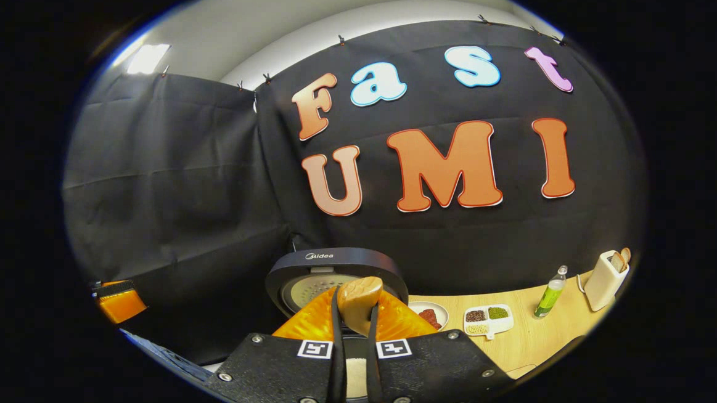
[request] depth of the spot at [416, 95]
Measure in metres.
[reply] I'd estimate 0.611 m.
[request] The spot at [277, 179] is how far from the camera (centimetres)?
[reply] About 99.3 cm.
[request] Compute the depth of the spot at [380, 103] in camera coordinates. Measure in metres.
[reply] Roughly 0.682 m.
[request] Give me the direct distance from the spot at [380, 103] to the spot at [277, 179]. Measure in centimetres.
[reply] About 67.9 cm, straight-line.
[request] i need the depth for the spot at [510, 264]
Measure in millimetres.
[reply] The depth is 534 mm.
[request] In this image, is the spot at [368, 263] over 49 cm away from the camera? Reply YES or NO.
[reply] NO.
